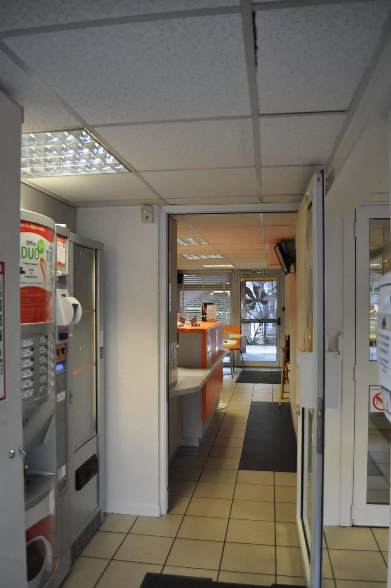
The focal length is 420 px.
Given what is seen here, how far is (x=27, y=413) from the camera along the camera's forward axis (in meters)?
2.10

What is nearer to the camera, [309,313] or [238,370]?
[309,313]

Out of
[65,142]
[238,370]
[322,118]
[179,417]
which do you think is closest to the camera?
[322,118]

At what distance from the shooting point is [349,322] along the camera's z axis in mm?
3209

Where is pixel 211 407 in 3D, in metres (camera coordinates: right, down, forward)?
(0.21, 1.51, 5.59)

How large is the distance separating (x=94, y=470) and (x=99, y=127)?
244 cm

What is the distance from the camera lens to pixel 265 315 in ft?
36.1

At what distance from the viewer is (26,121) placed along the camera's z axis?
182 centimetres

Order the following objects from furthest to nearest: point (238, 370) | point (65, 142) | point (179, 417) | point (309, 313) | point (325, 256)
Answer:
point (238, 370) > point (179, 417) > point (325, 256) > point (309, 313) > point (65, 142)

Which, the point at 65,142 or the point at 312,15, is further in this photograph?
the point at 65,142

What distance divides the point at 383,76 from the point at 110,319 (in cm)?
263

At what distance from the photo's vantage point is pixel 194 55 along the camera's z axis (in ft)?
4.28

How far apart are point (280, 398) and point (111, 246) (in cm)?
440

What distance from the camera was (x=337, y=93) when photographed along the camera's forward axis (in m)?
1.54

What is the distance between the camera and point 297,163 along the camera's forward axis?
2.35 m

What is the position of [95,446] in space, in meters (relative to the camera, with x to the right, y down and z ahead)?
(-0.76, 1.16, 3.20)

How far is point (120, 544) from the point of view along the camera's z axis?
295cm

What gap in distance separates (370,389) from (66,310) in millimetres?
2290

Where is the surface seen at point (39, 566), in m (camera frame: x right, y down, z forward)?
(-0.84, 1.47, 2.27)

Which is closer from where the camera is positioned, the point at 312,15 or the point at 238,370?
the point at 312,15

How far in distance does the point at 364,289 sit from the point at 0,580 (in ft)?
9.24

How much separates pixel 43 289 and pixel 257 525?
2436 millimetres

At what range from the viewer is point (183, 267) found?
10.8 metres
